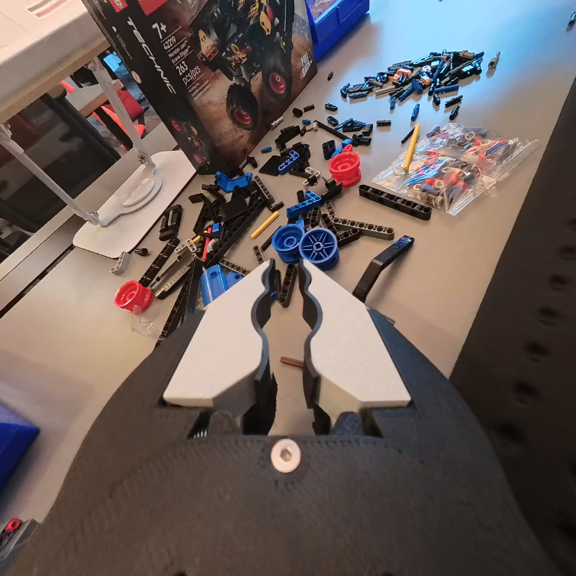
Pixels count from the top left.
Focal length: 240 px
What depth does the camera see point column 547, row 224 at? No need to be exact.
15 cm
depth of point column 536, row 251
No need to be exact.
14 cm
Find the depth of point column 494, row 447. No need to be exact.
11 cm
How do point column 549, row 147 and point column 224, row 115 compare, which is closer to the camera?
Point column 549, row 147
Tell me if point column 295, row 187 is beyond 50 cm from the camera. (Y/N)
N
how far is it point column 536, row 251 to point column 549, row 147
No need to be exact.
11 cm
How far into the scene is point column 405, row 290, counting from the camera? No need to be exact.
17 cm
